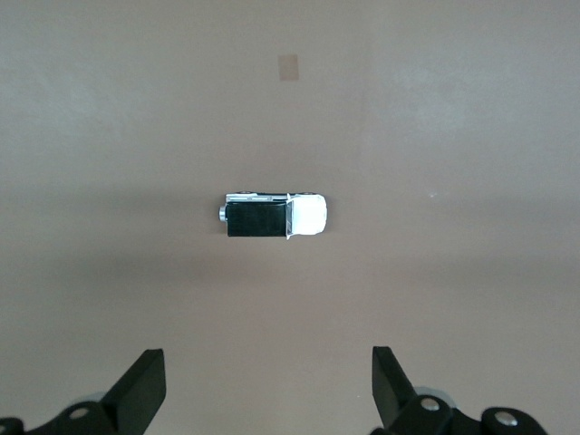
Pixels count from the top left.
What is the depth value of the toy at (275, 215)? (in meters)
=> The toy at (275, 215) is at a depth of 0.417 m.
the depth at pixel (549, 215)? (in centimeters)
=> Pixel (549, 215) is at a depth of 47.2 cm.
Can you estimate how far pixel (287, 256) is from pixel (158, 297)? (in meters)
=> Going straight from pixel (158, 297) to pixel (287, 256) covers 0.189 m.
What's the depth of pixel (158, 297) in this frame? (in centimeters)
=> From where the picture was taken, pixel (158, 297) is about 48.4 cm away.
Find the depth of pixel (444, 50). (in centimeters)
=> The estimated depth of pixel (444, 50) from the camera is 42.3 cm.
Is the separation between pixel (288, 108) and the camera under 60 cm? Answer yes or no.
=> Yes.
